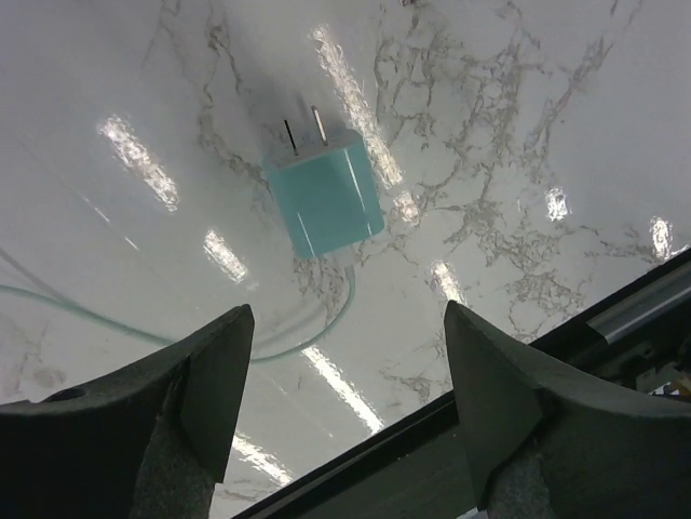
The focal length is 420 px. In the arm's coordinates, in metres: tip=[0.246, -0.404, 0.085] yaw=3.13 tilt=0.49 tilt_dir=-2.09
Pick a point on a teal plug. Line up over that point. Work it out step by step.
Teal plug: pixel (322, 186)
Going straight down, the gripper lands at: (324, 262)
Error right in the image ≈ 0.000 m
Error up in the image ≈ 0.034 m
Image right, in the arm's axes = (cos(yaw), sin(yaw)) = (cos(3.13), sin(3.13)) = (-1.000, 0.012)
Image up, in the arm's axes = (-sin(yaw), cos(yaw)) = (-0.012, -1.000)
Move = error right × image right + error up × image up = 0.000 × (-1.000, 0.012) + 0.034 × (-0.012, -1.000) = (0.000, -0.034) m
Goal = tip + move = (0.246, -0.404) + (0.000, -0.034) = (0.246, -0.438) m
Distance to move = √(0.000² + (-0.034)²) = 0.034 m
Lined up already (within 0.02 m)? 0.034 ≥ 0.02, so no
